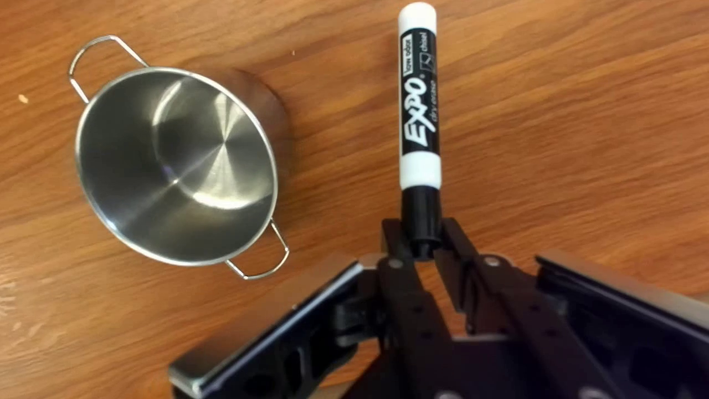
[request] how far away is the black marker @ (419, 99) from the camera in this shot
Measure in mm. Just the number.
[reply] 173
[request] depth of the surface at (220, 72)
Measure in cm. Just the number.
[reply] 21.7
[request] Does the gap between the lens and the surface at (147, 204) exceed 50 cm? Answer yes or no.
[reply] No
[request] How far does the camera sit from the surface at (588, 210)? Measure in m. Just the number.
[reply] 0.269
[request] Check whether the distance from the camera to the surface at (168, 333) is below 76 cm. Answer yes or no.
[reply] Yes
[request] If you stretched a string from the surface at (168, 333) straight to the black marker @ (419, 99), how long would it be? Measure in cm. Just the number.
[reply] 26.6
